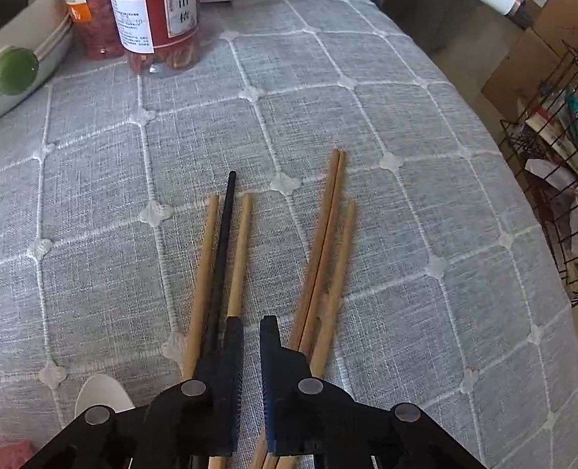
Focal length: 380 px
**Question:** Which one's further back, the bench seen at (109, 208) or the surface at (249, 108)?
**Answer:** The surface at (249, 108).

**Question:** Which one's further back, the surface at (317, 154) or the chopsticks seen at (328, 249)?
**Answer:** The surface at (317, 154).

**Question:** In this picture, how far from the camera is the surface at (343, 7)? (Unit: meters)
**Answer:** 0.255 m.

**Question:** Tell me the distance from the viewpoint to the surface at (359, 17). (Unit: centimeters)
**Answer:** 25.3 cm.

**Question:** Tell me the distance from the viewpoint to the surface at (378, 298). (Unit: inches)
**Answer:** 6.2 in.

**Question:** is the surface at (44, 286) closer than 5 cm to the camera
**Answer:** No.

